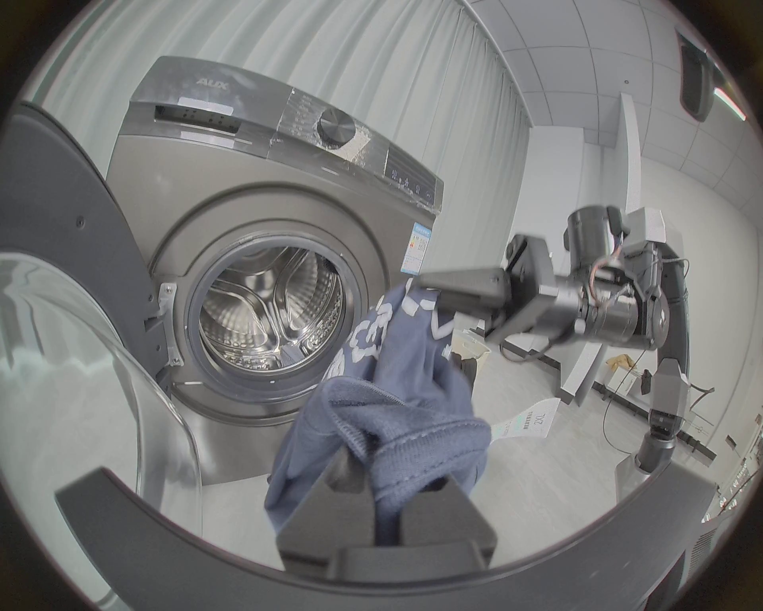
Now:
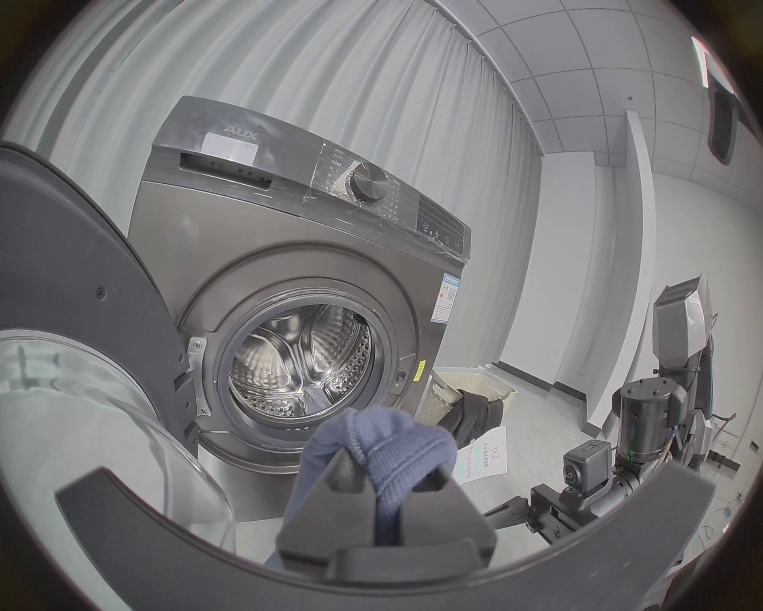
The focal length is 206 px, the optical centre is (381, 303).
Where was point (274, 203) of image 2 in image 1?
[242, 146]
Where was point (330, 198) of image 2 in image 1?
[296, 141]
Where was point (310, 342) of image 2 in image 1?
[285, 300]
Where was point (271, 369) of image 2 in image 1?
[247, 329]
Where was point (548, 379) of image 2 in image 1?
[523, 346]
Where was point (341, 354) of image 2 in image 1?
[317, 312]
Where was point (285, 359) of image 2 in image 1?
[261, 318]
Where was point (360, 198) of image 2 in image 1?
[327, 142]
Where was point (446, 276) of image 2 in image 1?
[416, 226]
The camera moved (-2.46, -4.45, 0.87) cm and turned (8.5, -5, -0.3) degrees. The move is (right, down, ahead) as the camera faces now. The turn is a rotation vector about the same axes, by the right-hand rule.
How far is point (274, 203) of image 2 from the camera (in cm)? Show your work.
Same point in image 1: (242, 146)
Lens distortion: too large to triangulate
Depth ≈ 22.8 cm
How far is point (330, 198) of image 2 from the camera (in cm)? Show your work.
Same point in image 1: (296, 141)
Lens distortion: too large to triangulate
Depth ≈ 26.3 cm
